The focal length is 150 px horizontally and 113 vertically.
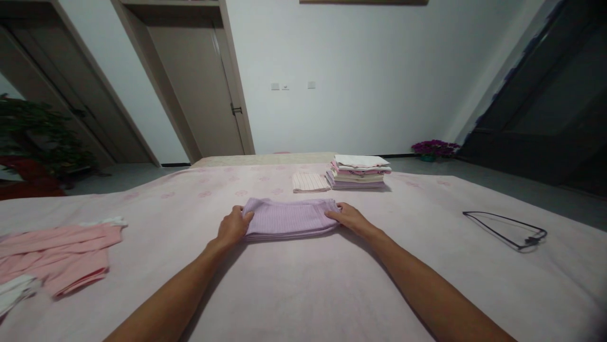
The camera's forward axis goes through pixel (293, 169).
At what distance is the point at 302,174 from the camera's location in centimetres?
70.3

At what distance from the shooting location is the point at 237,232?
0.34 meters

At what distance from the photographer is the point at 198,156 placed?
2.16 m

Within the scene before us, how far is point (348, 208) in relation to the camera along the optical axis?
39.9cm

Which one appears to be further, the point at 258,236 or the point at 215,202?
the point at 215,202

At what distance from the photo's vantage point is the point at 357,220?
35.6 cm

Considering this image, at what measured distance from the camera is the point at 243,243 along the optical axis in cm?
36.3

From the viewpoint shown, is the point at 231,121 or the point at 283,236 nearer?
the point at 283,236

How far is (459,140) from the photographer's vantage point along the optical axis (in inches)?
82.39

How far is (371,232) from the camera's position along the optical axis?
32.5 centimetres

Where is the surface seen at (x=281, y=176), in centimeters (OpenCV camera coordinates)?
(-6.4, 5.0, 76.1)

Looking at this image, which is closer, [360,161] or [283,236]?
[283,236]

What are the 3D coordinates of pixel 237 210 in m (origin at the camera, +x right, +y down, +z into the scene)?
(-0.155, 0.151, 0.407)

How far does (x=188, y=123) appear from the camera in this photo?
6.492 ft

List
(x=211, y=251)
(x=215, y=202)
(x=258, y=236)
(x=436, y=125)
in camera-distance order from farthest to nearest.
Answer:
1. (x=436, y=125)
2. (x=215, y=202)
3. (x=258, y=236)
4. (x=211, y=251)

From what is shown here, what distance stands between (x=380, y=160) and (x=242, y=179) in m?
0.62

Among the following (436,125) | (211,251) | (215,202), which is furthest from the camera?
(436,125)

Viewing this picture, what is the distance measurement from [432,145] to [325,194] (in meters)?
2.47

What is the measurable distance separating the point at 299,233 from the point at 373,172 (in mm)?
392

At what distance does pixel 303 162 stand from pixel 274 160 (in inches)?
7.58

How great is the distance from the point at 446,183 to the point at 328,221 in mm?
646

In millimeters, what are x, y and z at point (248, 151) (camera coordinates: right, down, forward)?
(-666, -339, 2179)

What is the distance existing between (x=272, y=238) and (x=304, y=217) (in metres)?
0.11
